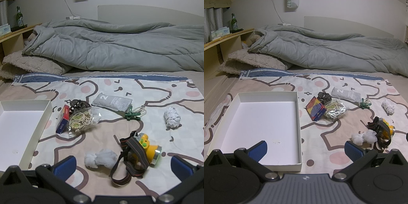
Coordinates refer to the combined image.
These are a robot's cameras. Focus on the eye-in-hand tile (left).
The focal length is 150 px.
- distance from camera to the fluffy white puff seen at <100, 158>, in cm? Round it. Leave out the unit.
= 31
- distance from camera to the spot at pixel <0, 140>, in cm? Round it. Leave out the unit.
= 42
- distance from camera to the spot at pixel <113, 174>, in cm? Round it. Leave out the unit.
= 30
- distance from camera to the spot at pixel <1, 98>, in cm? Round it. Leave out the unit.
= 61
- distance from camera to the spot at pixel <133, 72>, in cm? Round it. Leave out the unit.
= 79
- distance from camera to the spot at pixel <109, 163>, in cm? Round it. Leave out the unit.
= 30
